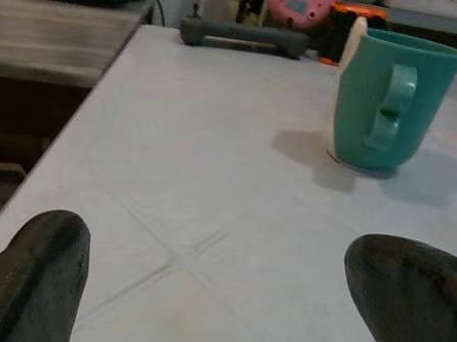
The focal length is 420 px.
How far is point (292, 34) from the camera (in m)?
0.629
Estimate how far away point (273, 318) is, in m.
0.184
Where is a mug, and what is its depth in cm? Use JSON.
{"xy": [396, 76], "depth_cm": 26.1}
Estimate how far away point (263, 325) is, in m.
0.180
